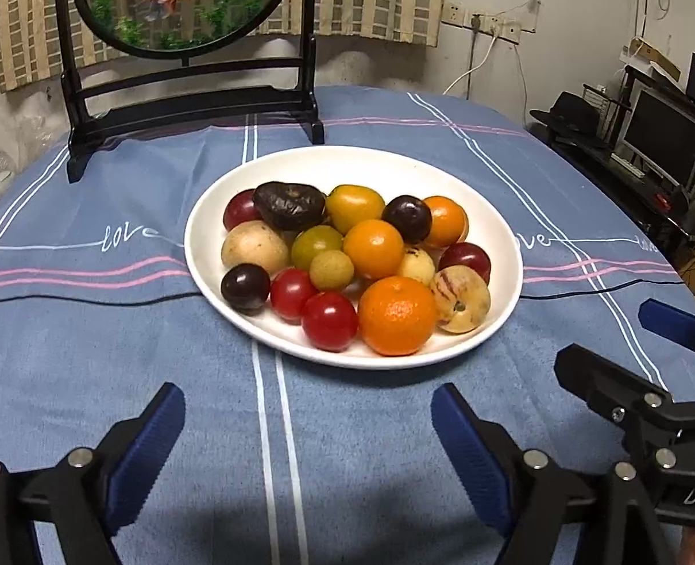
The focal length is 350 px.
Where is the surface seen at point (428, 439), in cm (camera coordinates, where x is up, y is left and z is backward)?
(-8.5, -4.6, -17.7)

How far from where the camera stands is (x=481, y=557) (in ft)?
0.418

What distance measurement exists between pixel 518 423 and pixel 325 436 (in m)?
0.117

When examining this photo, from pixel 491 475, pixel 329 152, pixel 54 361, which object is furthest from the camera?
pixel 329 152

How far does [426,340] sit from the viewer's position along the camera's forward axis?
0.196m

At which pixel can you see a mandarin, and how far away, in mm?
[397,316], 186 mm

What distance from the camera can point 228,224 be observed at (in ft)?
0.807

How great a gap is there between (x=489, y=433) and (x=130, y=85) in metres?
0.528

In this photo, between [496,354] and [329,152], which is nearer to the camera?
[496,354]

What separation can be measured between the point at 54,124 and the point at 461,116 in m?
1.263

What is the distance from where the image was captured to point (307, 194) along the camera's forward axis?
8.96 inches

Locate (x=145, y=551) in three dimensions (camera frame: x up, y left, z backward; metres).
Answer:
(-0.129, 0.091, -0.110)

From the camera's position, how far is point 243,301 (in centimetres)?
19.6

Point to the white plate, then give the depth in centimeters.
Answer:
(497, 225), 28.3 centimeters

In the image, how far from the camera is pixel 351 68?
1003 mm

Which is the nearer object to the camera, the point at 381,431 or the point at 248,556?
the point at 248,556

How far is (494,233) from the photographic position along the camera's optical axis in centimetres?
28.2

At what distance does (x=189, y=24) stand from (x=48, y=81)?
0.934 meters

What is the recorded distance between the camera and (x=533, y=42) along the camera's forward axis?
3.254 feet
